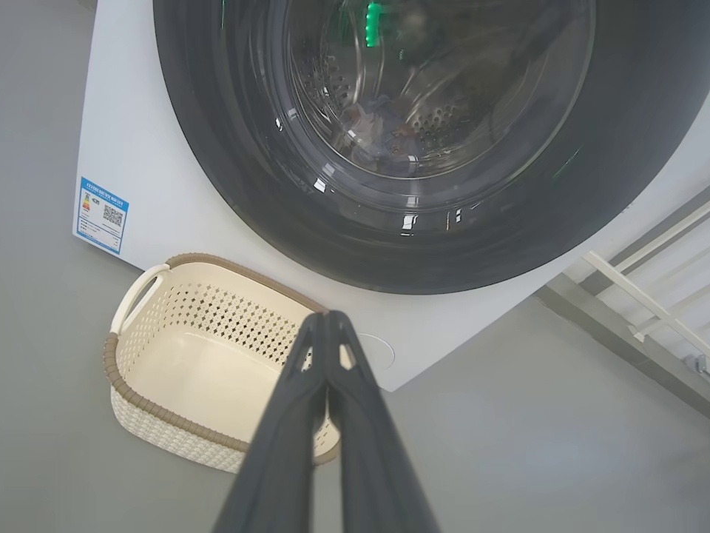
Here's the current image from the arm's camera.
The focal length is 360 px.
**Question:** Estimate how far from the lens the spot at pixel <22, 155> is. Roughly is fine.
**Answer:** Maybe 0.55 m.

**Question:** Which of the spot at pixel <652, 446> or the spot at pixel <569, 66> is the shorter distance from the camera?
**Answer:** It looks like the spot at pixel <569, 66> is nearer.

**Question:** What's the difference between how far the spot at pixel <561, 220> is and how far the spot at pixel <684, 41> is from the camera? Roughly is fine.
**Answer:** 0.09 m farther.

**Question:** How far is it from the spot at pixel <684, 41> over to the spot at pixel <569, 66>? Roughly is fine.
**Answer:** Roughly 0.08 m.

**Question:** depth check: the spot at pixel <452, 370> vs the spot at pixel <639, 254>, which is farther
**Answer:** The spot at pixel <639, 254>, it's more distant.

